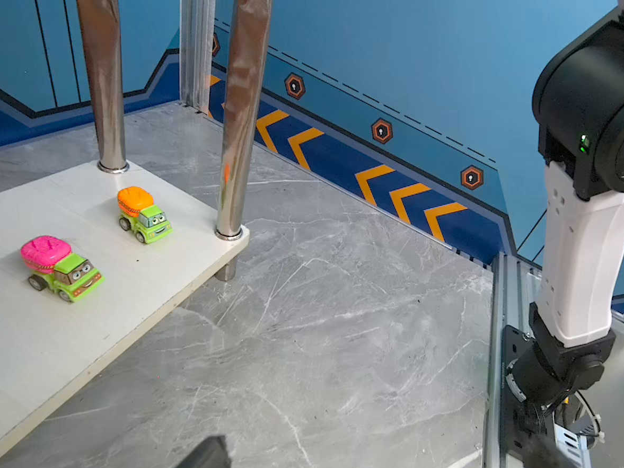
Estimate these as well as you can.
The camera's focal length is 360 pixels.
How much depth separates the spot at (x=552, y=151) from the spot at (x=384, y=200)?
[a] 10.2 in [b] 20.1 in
b
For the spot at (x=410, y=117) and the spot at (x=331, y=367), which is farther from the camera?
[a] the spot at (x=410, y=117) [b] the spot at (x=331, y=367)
a
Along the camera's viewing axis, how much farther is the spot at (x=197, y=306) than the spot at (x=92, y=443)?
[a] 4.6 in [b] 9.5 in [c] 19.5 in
a
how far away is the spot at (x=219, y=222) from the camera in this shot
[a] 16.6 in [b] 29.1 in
a
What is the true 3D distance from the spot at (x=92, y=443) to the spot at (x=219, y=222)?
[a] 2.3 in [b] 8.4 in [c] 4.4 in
b
